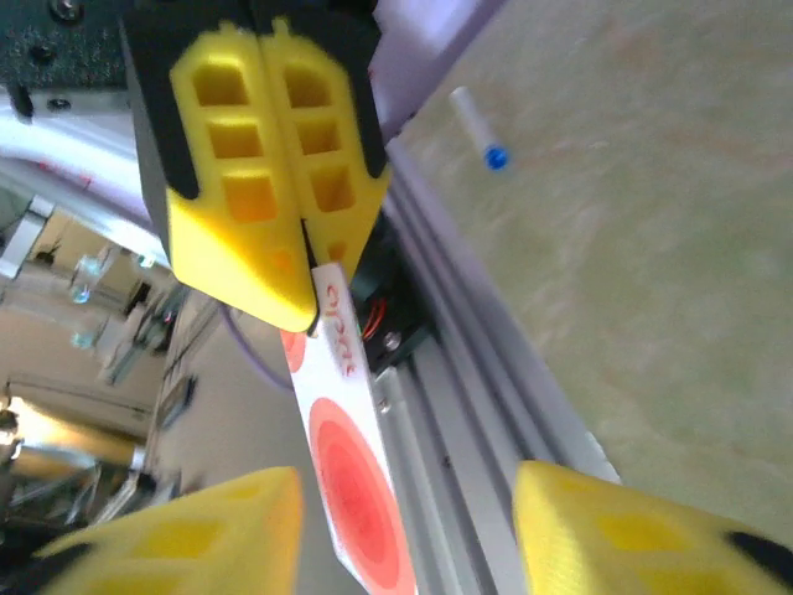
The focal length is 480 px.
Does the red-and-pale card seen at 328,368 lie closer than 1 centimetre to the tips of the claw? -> Nope
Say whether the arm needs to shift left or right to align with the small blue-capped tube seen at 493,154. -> Right
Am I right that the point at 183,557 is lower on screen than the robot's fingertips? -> Yep
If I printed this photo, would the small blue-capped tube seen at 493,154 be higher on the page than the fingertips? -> Yep
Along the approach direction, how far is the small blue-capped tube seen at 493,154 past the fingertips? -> Approx. 33.8 centimetres
